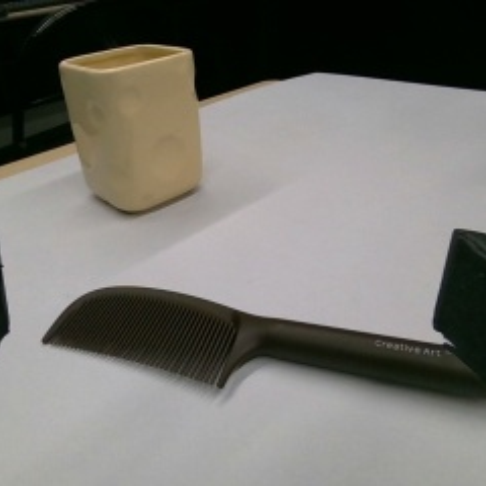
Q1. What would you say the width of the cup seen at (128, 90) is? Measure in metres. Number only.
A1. 0.099

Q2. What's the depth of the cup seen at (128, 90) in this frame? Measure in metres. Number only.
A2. 0.293

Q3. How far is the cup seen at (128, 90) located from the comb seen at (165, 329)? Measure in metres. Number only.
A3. 0.164

